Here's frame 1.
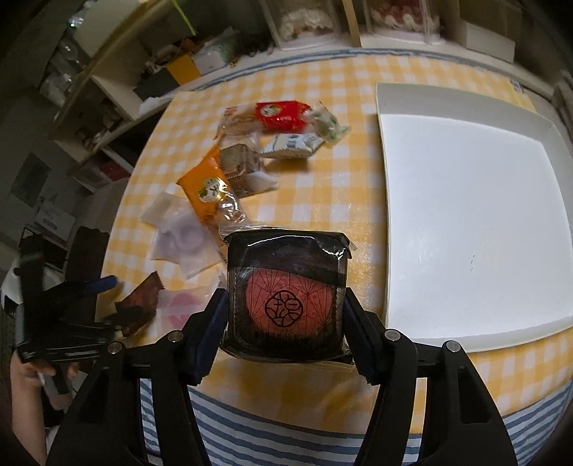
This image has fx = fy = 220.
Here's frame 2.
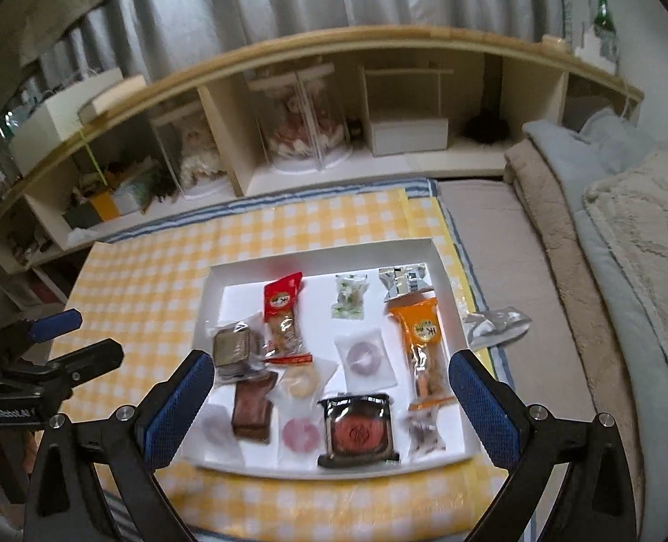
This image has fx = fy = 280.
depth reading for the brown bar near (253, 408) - 29.0 cm
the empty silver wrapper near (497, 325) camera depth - 31.5 cm
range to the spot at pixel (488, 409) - 7.3 cm
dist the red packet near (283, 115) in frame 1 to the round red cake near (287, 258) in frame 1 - 21.7 cm
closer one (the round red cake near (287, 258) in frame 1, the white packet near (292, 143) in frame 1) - the round red cake
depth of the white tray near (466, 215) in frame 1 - 16.4 cm
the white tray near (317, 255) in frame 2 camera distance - 38.1 cm
